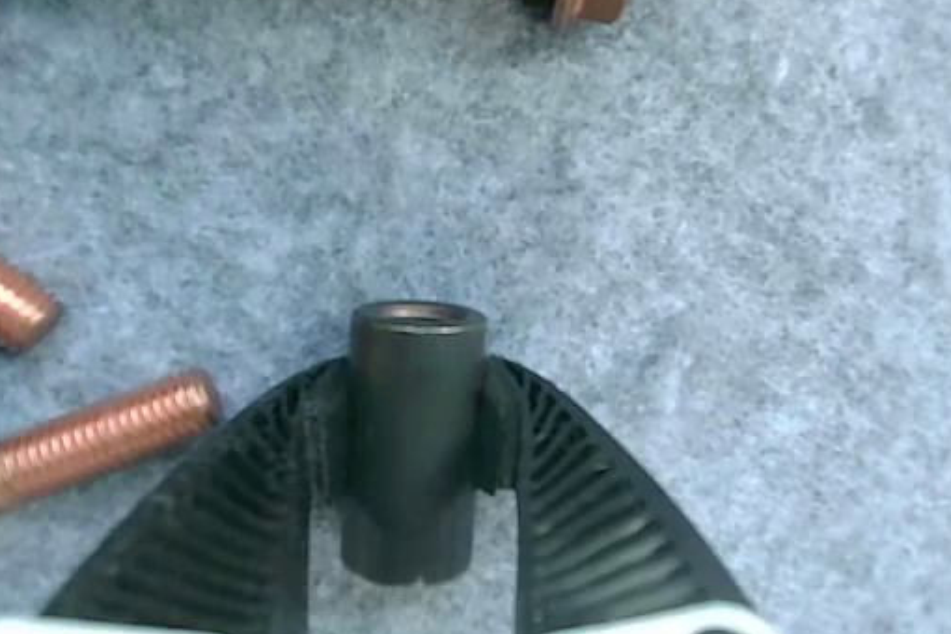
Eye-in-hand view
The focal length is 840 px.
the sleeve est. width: 17 millimeters
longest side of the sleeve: 41 millimeters
